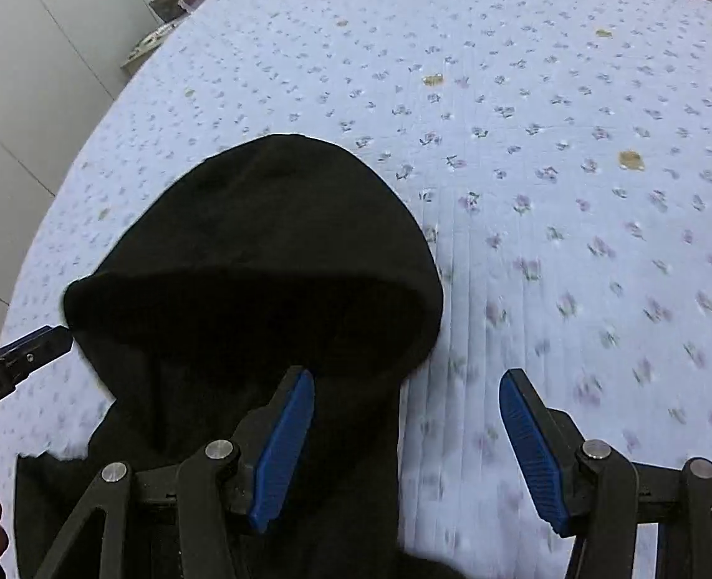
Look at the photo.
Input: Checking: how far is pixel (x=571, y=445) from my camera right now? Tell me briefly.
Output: Looking through the camera, pixel (x=571, y=445) is about 7.3 centimeters away.
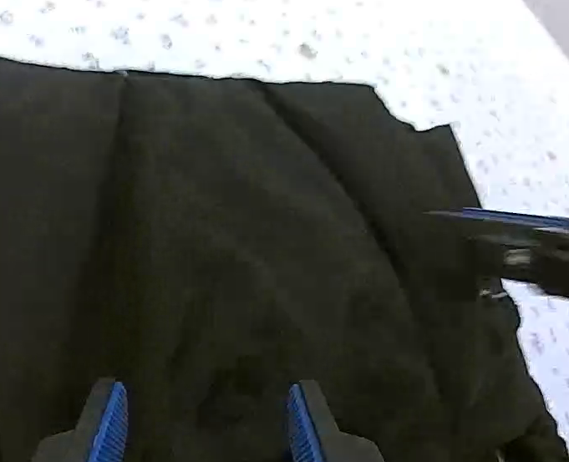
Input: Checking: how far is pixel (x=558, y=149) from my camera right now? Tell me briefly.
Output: Looking through the camera, pixel (x=558, y=149) is about 70.7 centimeters away.
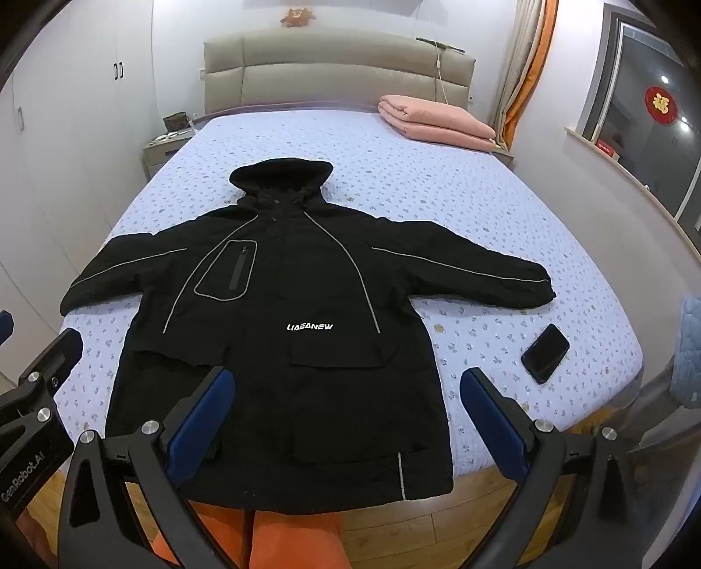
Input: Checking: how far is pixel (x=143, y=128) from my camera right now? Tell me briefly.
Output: Looking through the camera, pixel (x=143, y=128) is about 129.6 centimeters away.
